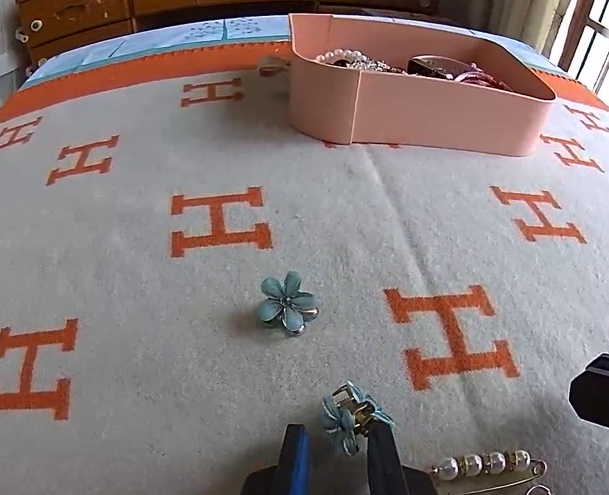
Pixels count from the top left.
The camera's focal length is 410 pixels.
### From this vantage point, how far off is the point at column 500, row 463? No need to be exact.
about 4 inches

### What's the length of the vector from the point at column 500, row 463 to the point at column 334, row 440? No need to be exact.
about 2 inches

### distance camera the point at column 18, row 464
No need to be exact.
about 4 inches

